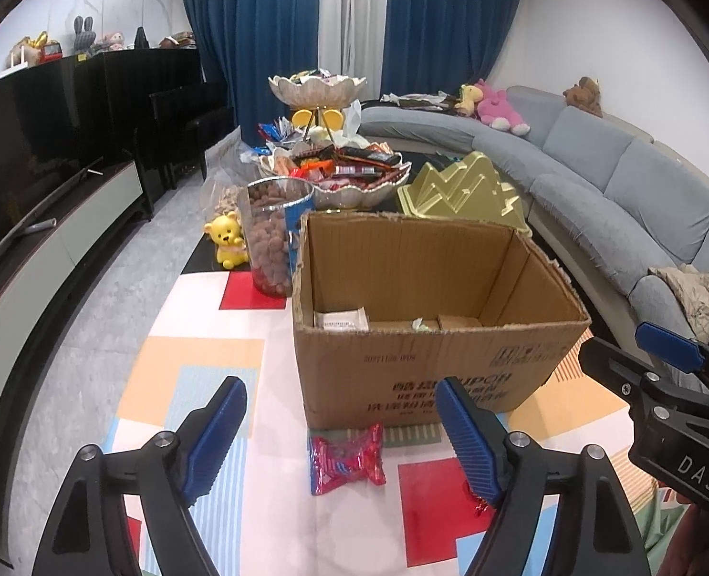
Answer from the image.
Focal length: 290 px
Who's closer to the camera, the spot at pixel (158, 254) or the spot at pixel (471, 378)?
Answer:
The spot at pixel (471, 378) is nearer.
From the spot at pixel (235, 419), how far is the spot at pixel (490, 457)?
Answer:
~9.0cm
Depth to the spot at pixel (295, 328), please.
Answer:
Roughly 16.1cm from the viewpoint.
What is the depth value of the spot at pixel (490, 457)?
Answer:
Roughly 6.7cm.
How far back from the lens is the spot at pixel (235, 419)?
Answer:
The depth is 9.7cm.
